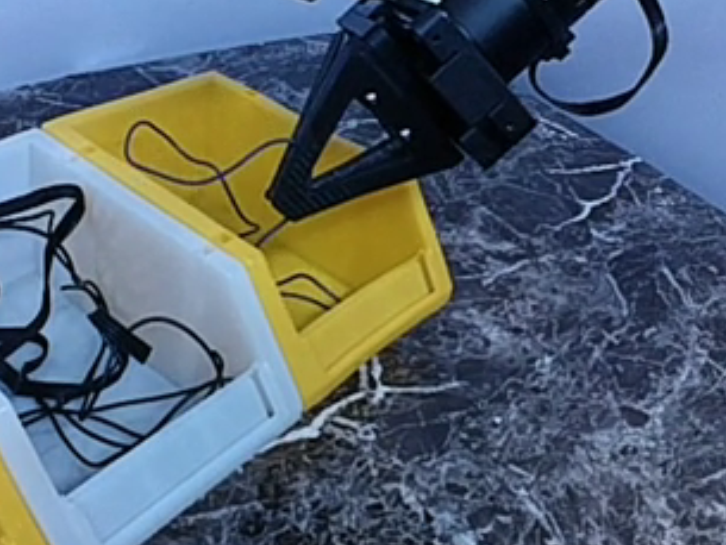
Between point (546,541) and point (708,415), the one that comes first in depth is point (546,541).
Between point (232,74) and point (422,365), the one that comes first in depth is point (422,365).
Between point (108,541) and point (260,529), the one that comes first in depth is point (108,541).
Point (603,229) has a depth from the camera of 56 centimetres.
